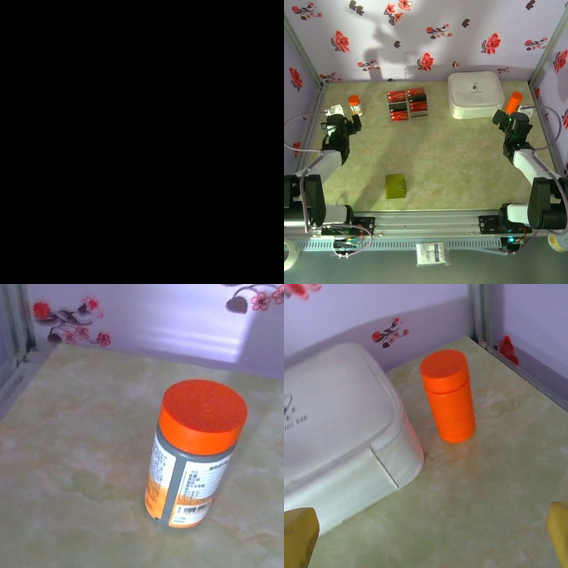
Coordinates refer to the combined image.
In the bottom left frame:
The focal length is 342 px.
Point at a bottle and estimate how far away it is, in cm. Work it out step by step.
Location: (194, 459)
Edge pixels: (154, 439), (226, 467)
Apparent span = sqrt((226 - 154)^2 + (467 - 439)^2) = 77 px
Real span ≈ 4.9 cm
Depth = focal length * real span / apparent span = 342 * 4.9 / 77 = 21.8 cm
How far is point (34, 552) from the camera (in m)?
0.263
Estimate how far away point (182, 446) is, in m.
0.205
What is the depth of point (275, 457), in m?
0.322
